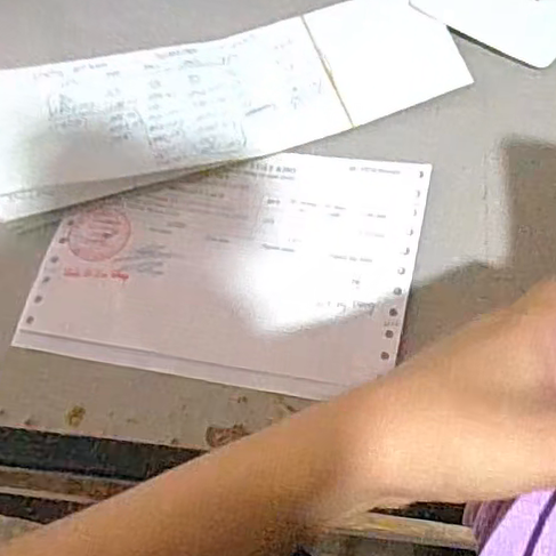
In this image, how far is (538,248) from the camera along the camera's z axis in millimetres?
368

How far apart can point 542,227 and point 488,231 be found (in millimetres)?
31

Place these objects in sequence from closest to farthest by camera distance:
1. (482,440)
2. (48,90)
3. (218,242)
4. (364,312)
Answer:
(482,440), (364,312), (218,242), (48,90)

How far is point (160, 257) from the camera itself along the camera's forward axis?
40.8 centimetres

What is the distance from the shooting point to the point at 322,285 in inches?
14.98

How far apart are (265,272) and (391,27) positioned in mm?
188

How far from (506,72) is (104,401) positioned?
306 millimetres

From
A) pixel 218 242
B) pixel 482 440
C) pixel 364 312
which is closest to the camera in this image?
pixel 482 440

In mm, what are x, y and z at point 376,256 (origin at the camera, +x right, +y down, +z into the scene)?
(56, -12, 380)

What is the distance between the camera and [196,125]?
1.440 feet

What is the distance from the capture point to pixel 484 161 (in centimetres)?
39.6

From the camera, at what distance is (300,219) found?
0.40 m

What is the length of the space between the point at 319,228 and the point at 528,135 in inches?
5.46

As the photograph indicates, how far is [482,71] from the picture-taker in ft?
1.37

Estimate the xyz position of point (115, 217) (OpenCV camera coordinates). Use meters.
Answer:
(-0.092, -0.034, 0.421)

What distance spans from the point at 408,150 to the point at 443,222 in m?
0.05

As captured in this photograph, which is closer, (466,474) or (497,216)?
(466,474)

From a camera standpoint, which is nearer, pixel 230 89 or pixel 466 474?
pixel 466 474

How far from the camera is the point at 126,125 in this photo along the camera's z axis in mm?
439

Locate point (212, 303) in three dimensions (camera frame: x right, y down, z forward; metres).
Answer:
(-0.035, 0.015, 0.389)

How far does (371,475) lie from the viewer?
21.5 cm

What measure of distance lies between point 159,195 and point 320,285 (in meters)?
0.11

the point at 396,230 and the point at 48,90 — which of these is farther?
the point at 48,90
